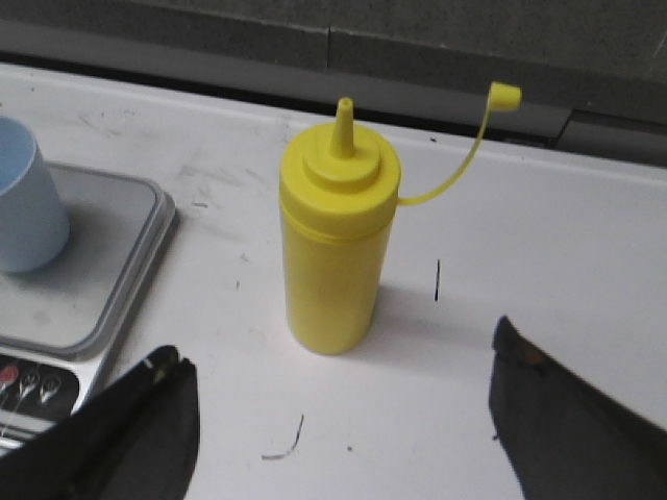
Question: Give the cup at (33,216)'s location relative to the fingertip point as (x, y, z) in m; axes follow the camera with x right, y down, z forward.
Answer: (-0.185, -0.045, 0.201)

